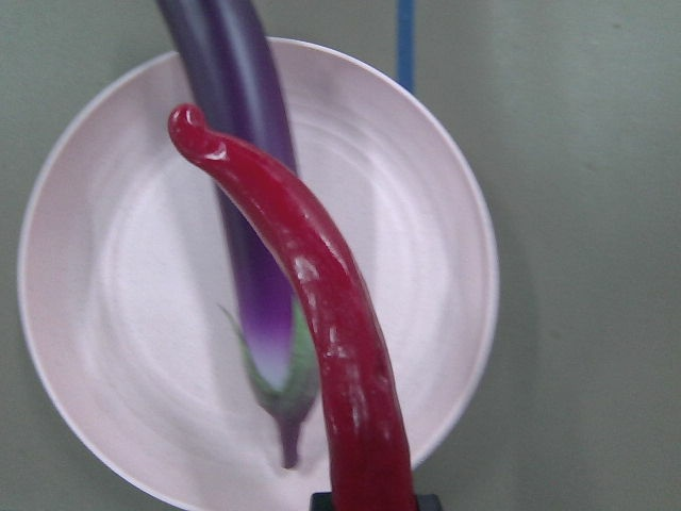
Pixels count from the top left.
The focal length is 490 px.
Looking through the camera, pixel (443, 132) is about 24.0 centimeters away.
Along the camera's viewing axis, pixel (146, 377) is 25.0 centimeters out.
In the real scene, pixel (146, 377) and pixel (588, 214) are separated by 24.5 centimeters, point to point.
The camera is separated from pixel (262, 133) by 21.9 centimeters.
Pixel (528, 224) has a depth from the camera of 26.3 centimeters.
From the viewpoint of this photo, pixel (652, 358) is 25.1 centimeters away.
